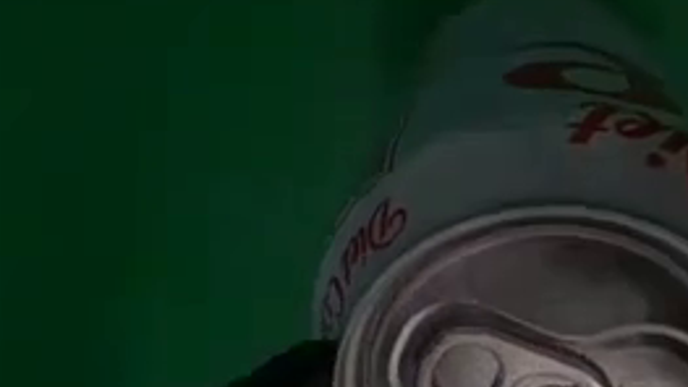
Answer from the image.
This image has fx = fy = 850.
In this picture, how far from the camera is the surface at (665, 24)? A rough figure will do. around 20 centimetres
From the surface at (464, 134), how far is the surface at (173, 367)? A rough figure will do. around 16 centimetres
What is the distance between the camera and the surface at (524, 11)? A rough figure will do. around 17 centimetres
